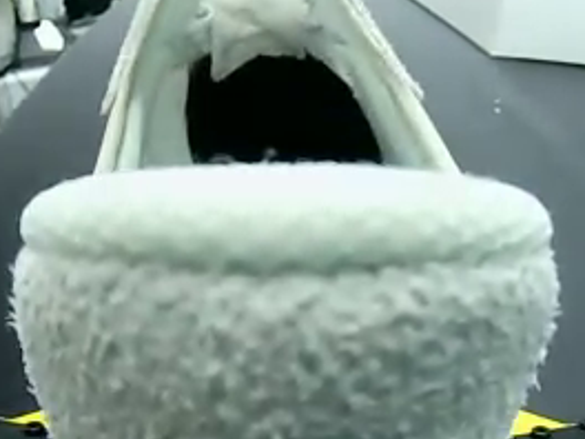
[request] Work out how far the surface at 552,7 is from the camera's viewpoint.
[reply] The depth is 35.9 cm.
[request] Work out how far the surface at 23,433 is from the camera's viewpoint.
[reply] The depth is 7.1 cm.
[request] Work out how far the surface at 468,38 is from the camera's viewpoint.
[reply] The depth is 42.9 cm.
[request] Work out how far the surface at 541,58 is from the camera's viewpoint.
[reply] The depth is 39.3 cm.
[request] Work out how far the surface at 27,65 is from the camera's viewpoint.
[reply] The depth is 161.7 cm.
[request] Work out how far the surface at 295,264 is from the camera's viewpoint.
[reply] The depth is 4.5 cm.
